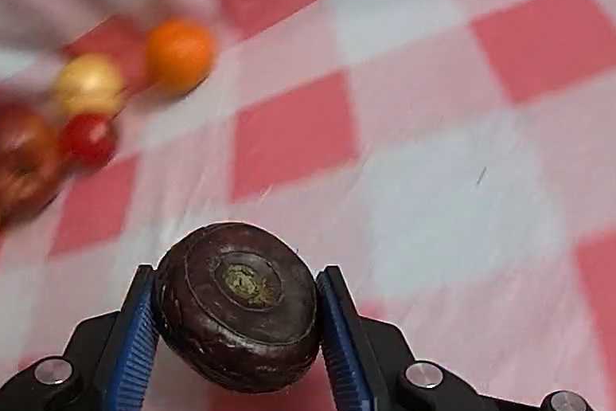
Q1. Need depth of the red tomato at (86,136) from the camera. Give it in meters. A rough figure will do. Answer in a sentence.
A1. The distance from the camera to the red tomato at (86,136) is 0.25 meters.

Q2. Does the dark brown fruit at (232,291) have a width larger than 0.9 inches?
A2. Yes

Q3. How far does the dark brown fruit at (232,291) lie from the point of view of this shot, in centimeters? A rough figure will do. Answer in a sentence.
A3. Looking through the camera, the dark brown fruit at (232,291) is about 10 centimeters away.

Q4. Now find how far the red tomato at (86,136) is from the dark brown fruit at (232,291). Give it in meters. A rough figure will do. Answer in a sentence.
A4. As the crow flies, the dark brown fruit at (232,291) to the red tomato at (86,136) is 0.18 meters.

